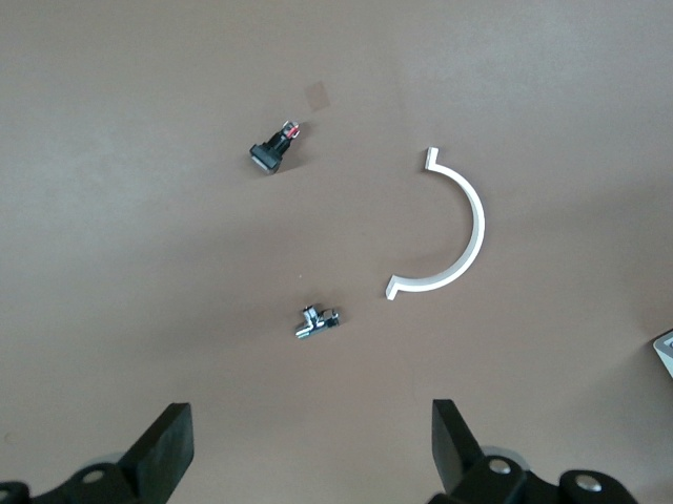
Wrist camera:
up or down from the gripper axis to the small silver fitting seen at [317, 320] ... down
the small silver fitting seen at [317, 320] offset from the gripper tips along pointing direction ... 366 millimeters
